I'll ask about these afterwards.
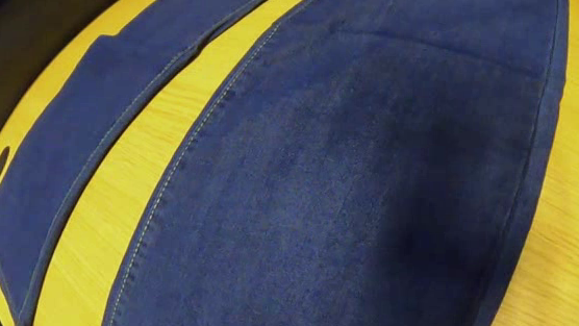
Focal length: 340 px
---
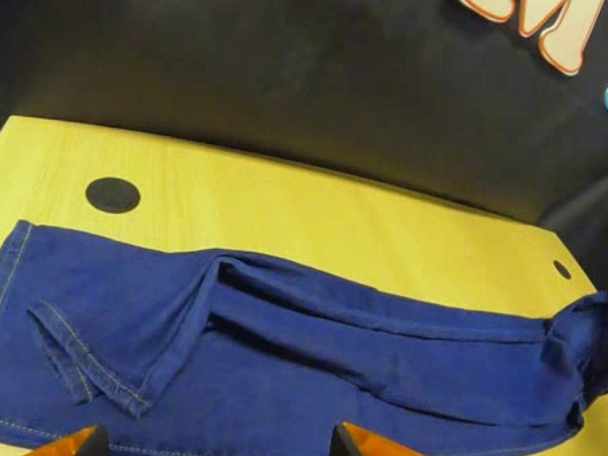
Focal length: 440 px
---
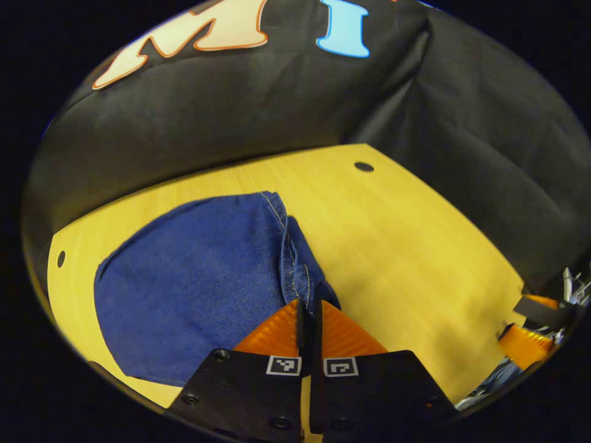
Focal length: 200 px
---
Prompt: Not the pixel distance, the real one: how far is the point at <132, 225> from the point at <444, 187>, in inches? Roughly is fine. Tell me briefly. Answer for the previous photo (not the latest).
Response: Around 18 inches.

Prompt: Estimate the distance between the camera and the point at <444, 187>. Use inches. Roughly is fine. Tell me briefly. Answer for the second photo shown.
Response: Maybe 25 inches.

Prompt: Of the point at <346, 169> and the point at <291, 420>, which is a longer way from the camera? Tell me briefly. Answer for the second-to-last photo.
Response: Looks like the point at <346, 169>.

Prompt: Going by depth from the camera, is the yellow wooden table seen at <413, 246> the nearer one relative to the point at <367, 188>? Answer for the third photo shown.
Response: yes

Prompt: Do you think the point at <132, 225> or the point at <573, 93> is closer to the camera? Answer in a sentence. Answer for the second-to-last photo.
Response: The point at <132, 225> is the nearer one.

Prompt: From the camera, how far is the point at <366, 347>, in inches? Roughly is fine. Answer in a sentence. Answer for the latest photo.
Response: The depth is 3 inches.

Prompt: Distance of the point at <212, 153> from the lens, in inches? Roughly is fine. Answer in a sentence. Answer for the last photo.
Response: It's roughly 14 inches from the lens.

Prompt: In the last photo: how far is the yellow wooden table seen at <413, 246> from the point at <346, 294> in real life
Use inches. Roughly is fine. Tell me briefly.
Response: Estimated: 6 inches.

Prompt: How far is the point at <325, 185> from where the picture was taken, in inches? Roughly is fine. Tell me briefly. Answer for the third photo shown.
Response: Estimated at 15 inches.

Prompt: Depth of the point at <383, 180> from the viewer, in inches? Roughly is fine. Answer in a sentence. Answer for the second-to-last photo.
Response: Its depth is about 25 inches.

